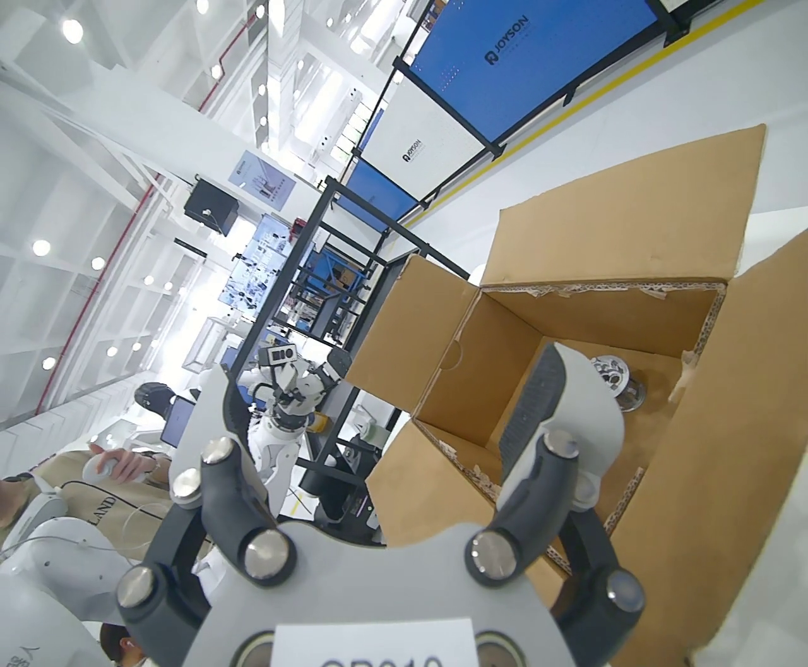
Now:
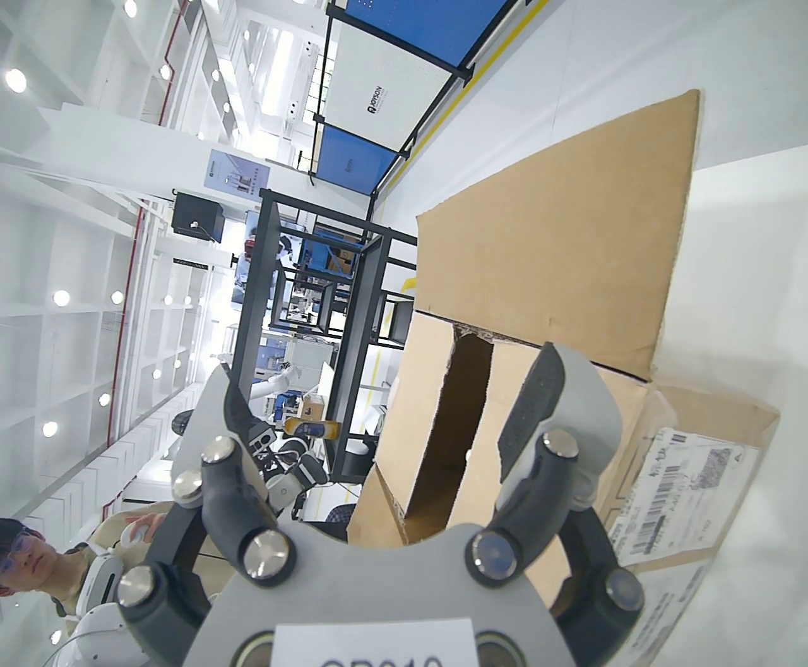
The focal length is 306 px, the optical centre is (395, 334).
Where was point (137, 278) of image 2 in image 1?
[125, 251]
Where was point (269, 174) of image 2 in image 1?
[294, 187]
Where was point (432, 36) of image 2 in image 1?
[474, 112]
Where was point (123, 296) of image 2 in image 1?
[104, 264]
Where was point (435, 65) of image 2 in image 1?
[473, 136]
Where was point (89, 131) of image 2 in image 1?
[133, 98]
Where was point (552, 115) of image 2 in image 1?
hidden
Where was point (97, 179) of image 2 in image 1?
[125, 144]
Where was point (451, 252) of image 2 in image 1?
[544, 237]
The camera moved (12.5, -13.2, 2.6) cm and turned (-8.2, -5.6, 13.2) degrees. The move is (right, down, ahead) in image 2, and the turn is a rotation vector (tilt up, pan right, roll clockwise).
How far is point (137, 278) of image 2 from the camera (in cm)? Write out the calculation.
In image 1: (125, 251)
Lens distortion: too large to triangulate
Depth ≈ 458.8 cm
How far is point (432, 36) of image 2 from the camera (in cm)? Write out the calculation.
In image 1: (474, 112)
Lens distortion: too large to triangulate
Depth ≈ 205.4 cm
